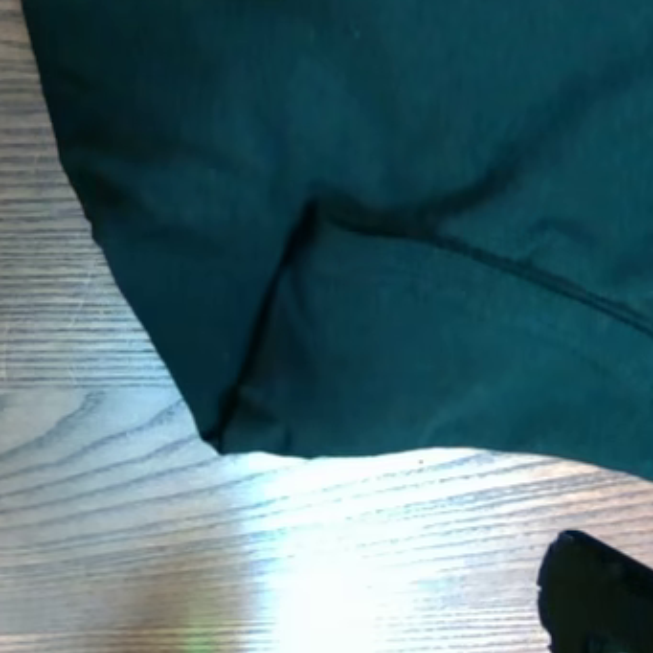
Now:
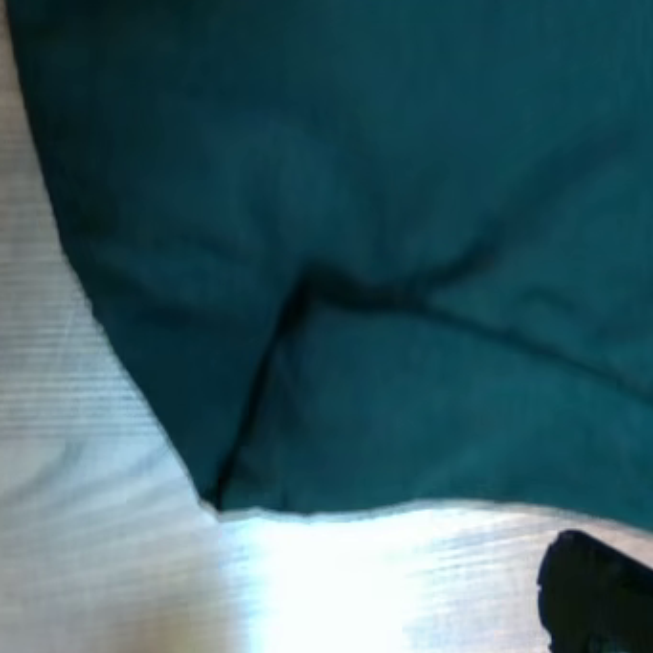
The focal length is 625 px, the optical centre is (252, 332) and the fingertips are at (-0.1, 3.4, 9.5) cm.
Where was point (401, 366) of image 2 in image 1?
[409, 298]
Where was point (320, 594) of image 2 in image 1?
[328, 540]
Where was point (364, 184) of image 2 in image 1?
[378, 101]
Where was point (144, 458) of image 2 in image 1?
[164, 411]
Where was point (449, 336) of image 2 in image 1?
[460, 266]
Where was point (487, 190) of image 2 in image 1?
[505, 109]
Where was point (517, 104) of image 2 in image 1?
[542, 17]
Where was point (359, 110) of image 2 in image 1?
[375, 21]
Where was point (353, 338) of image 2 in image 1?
[361, 267]
